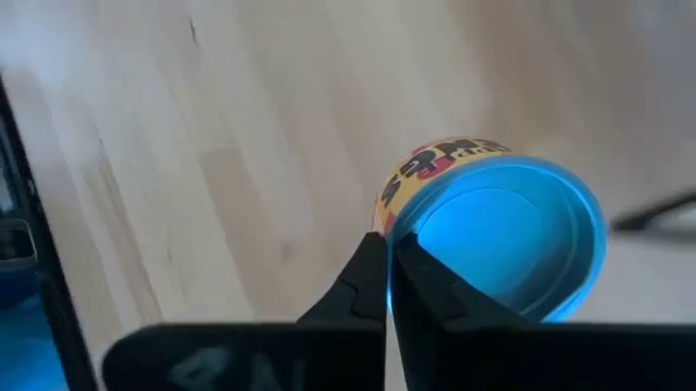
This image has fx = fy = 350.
Which is farther from the spot the photo was taken from, the can at (491, 235) or the spot at (634, 297)? Answer in JSON.

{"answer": "spot at (634, 297)"}

Can you tell how far the spot at (60, 226) is from the camera in millimeters? Answer in JSON.

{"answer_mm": 375}

As seen in the photo, which lies farther from the camera: the spot at (604, 293) or the spot at (522, 183)? Answer in JSON.

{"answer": "spot at (604, 293)"}

Given the spot at (431, 366) and the spot at (669, 212), return the one farther from the camera. Answer in JSON.

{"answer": "spot at (669, 212)"}

Checking: how far is the spot at (143, 133) from my camera right now in millimeters? Answer in JSON.

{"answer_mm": 364}

